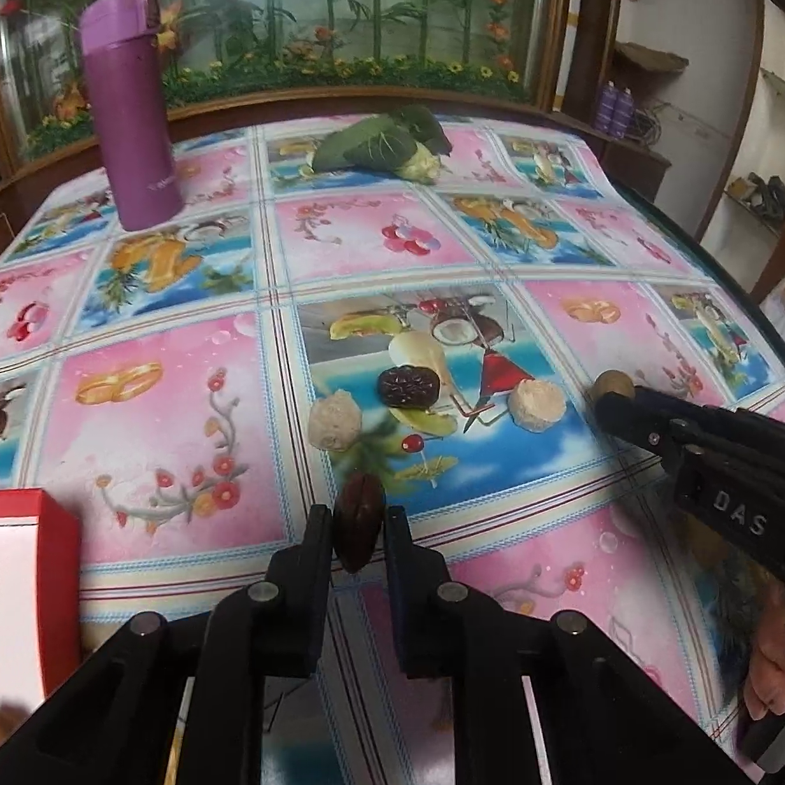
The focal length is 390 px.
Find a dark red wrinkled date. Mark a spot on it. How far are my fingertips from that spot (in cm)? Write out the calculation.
Where the fingertips would meet: at (357, 517), depth: about 13.1 cm
Dark red wrinkled date: at (359, 523), depth: about 12.0 cm
Ahead = object depth - fingertip depth = 12.0 - 13.1 = -1.1 cm
Right of the fingertips: about 0.1 cm
Down from the fingertips: about -0.1 cm
Total distance = sqrt(ahead^2 + right^2 + down^2) = sqrt((-1.1)^2 + 0.1^2 + (-0.1)^2) = 1.1 cm
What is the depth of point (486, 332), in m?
0.204
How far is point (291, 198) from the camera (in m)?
0.302
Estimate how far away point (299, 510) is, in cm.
14.5
